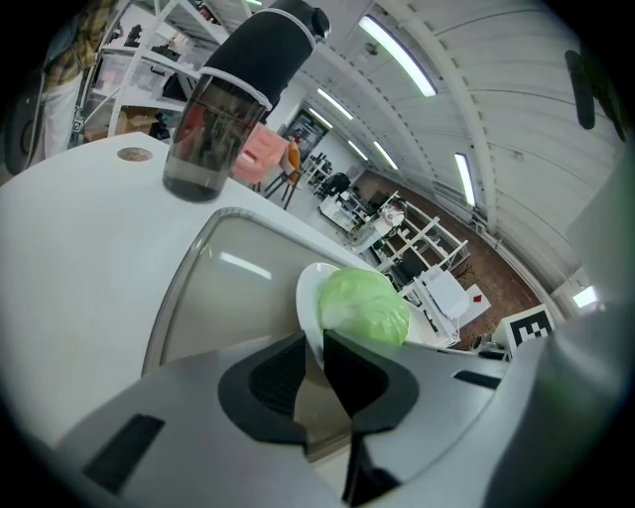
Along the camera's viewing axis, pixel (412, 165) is 3648 mm out.
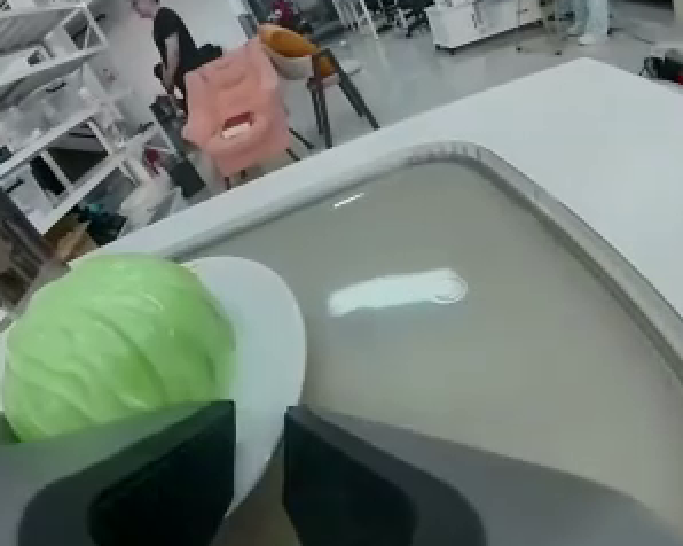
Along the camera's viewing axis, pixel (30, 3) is 1688 mm out.
